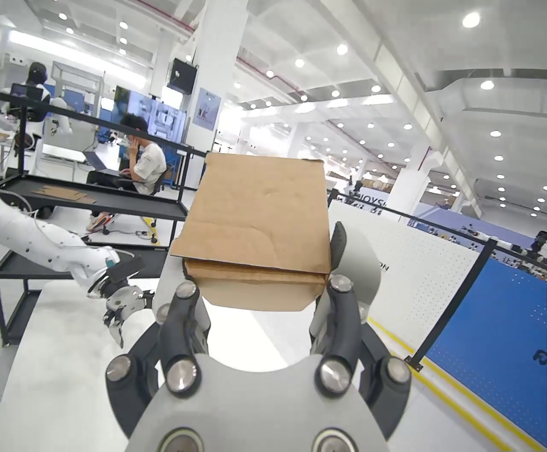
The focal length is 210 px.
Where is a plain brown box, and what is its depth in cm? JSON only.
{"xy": [255, 236], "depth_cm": 10.2}
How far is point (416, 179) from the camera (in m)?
4.469
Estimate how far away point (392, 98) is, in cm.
368.6
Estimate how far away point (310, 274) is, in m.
0.094
